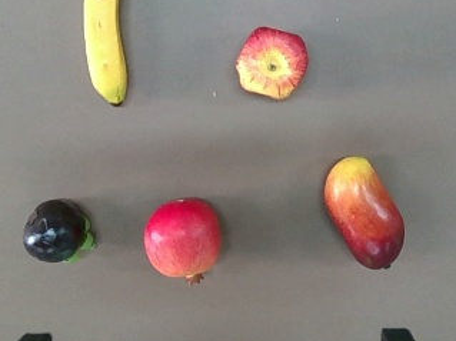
Using screen coordinates where y increases downward, is the dy needed to move a cursor from the apple to the banana positive or negative?
=> negative
To decrease the gap between the banana and the apple by moving only the banana, do I sweep it left or right in the image?
=> right
If the apple were spun around to face directly away from the banana, which side of the picture would it be facing, right or left?
=> right
